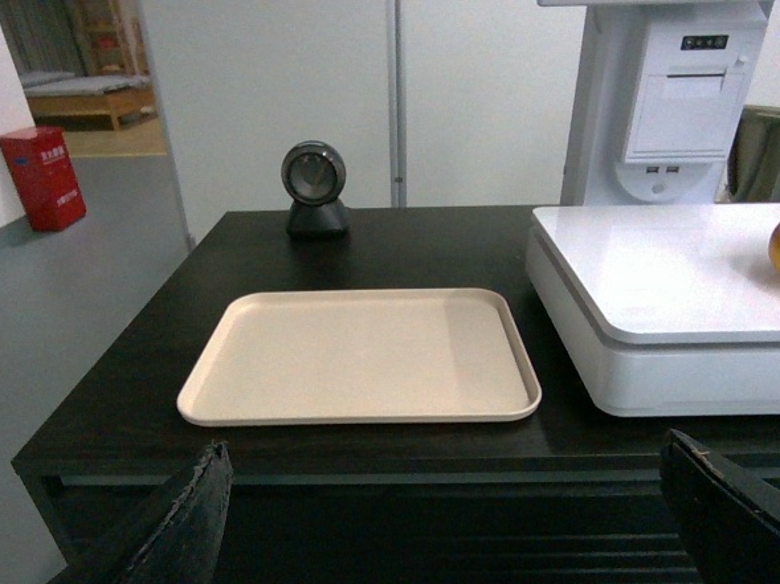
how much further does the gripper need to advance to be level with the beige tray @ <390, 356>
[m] 0.348
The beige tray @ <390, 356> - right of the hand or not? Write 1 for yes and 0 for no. 0
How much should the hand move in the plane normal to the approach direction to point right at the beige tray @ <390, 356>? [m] left by 0.011, then down by 0.211
